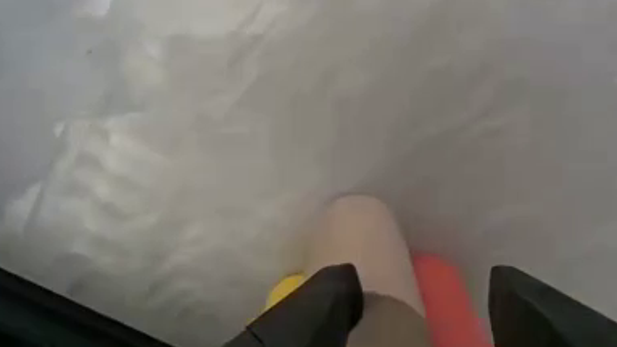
camera-to-spot at (592, 339) distance ... 6.6 cm
the spot at (115, 73) depth value ... 15.5 cm
depth reading for the spot at (598, 47) ... 14.6 cm
the spot at (459, 259) rearward offset from the spot at (525, 25) ... 2.4 cm
the spot at (509, 188) depth from viewpoint ... 16.0 cm
